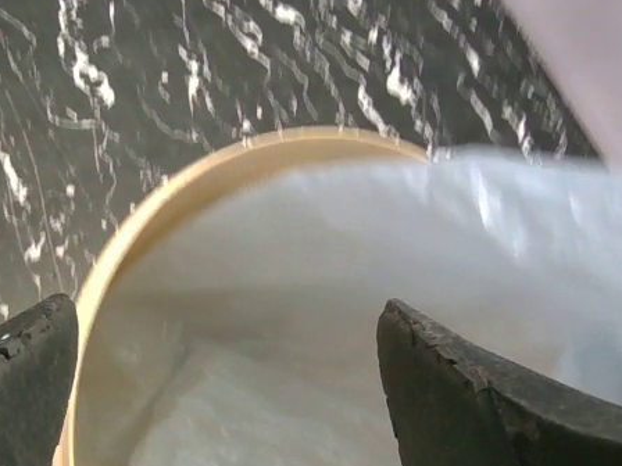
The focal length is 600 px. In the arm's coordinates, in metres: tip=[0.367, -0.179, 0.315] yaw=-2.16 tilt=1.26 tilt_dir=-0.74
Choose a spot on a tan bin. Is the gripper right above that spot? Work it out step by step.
Tan bin: pixel (288, 149)
Spot straight below the gripper: (52, 400)
Gap right in the image ≈ 0.052 m
Gap up in the image ≈ 0.084 m
Image right, in the arm's axes = (cos(yaw), sin(yaw)) = (cos(-2.16), sin(-2.16)) = (-0.556, -0.831)
Image up, in the arm's axes = (-sin(yaw), cos(yaw)) = (0.831, -0.556)
Move = gap right · image right + gap up · image up = 0.052 · (-0.556, -0.831) + 0.084 · (0.831, -0.556) = (0.041, -0.090) m
Goal = tip + move = (0.367, -0.179) + (0.041, -0.090) = (0.408, -0.269) m
Length of the move = √(0.041² + (-0.090)²) = 0.099 m
Lined up (within 0.02 m)? 0.099 ≥ 0.02, so no
